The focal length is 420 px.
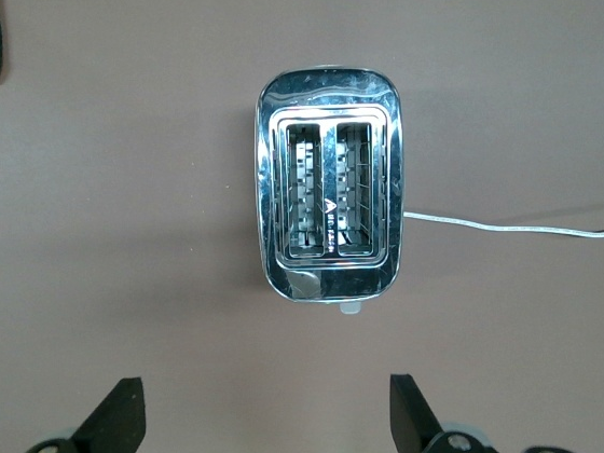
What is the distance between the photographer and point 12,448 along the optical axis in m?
0.68

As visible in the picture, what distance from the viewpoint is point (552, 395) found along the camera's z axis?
2.189 ft

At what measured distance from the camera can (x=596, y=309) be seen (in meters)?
0.64

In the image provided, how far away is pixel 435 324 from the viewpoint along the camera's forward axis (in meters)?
0.65

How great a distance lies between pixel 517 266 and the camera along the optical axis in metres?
0.63

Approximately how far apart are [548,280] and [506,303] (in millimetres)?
71

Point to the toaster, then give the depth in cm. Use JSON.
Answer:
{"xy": [327, 192], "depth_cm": 44.3}

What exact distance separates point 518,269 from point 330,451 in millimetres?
419

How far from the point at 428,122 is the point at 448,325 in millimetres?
309

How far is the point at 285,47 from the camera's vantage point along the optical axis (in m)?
0.58

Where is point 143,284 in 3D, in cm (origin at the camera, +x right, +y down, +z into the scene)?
(-24.3, 8.9, 63.6)

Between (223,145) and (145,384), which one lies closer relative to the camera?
(223,145)

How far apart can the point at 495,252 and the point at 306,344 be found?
320 millimetres

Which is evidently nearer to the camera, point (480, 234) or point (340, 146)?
point (340, 146)

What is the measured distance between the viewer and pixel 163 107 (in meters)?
0.59

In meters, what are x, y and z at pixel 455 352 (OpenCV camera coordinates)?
(0.241, 0.198, 0.655)

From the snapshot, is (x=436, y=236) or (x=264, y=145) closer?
(x=264, y=145)

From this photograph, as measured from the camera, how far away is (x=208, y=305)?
0.64m
